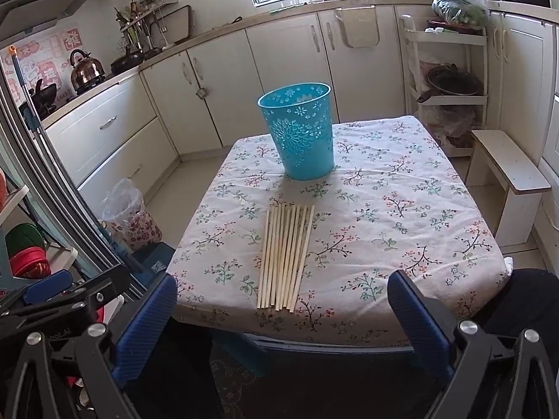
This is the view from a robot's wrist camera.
(1) How wide should I open the fingers to get around the chopsticks at x=286, y=255? Use m.
Solution: 0.066 m.
(2) In terms of distance to the camera, which is greater: the chopsticks at x=286, y=255 or the teal cup at x=298, y=129?
Solution: The teal cup.
